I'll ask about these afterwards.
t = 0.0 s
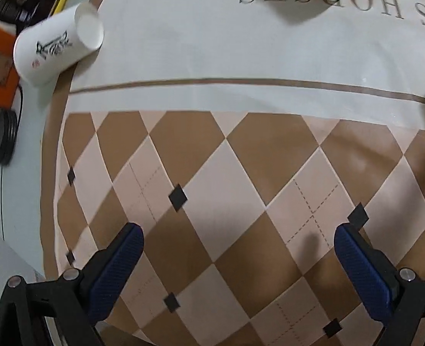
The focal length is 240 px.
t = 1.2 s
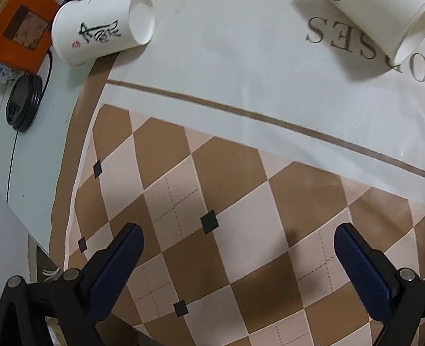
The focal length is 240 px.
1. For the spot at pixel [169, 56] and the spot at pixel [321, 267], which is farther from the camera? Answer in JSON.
{"value": "spot at pixel [169, 56]"}
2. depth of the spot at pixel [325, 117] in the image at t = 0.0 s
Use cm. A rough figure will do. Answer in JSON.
{"value_cm": 13}
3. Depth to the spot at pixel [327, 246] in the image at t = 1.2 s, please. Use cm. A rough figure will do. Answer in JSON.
{"value_cm": 14}
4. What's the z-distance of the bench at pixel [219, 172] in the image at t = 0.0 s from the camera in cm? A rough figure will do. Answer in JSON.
{"value_cm": 15}
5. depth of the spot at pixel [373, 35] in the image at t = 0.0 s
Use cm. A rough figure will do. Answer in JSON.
{"value_cm": 12}
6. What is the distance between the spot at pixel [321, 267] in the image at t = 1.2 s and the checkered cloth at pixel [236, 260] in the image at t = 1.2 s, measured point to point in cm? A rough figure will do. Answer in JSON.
{"value_cm": 6}
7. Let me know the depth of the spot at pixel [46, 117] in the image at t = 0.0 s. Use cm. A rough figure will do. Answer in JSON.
{"value_cm": 22}
